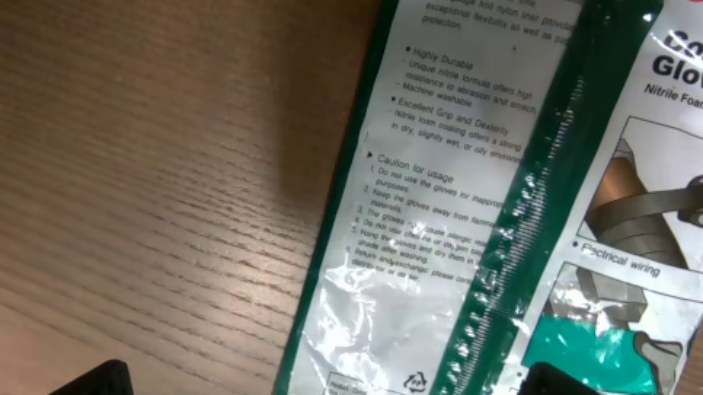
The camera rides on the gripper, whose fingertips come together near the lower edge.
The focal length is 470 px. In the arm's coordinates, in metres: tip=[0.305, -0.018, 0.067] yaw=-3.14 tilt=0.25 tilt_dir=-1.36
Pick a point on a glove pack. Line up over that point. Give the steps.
Glove pack: pixel (481, 251)
Going straight down, the gripper lands at: (330, 279)
Error right in the picture ≈ 0.048 m
Error up in the picture ≈ 0.012 m
Picture right, in the arm's axes = (cos(yaw), sin(yaw)) = (cos(-3.14), sin(-3.14)) = (-1.000, -0.002)
Picture up, in the arm's axes = (-sin(yaw), cos(yaw)) = (0.002, -1.000)
Move = error right × picture right + error up × picture up = 0.048 × (-1.000, -0.002) + 0.012 × (0.002, -1.000) = (-0.048, -0.012) m
Goal = tip + move = (0.305, -0.018) + (-0.048, -0.012) = (0.257, -0.030) m
Distance to move = √((-0.048)² + (-0.012)²) = 0.049 m
Lined up to begin with (within 0.02 m)? 0.049 ≥ 0.02, so no
